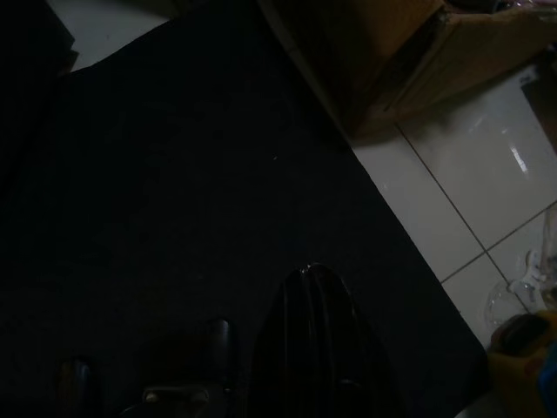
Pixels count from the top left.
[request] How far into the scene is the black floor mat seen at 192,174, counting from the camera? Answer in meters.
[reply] Approx. 0.669 meters
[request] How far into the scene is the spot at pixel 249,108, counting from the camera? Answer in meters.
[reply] Approx. 0.681 meters
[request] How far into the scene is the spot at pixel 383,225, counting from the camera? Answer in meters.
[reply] Approx. 0.680 meters
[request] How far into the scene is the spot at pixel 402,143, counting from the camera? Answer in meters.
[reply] Approx. 0.715 meters
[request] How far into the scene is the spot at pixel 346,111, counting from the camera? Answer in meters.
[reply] Approx. 0.624 meters
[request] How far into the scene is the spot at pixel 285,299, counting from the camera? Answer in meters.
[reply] Approx. 0.089 meters
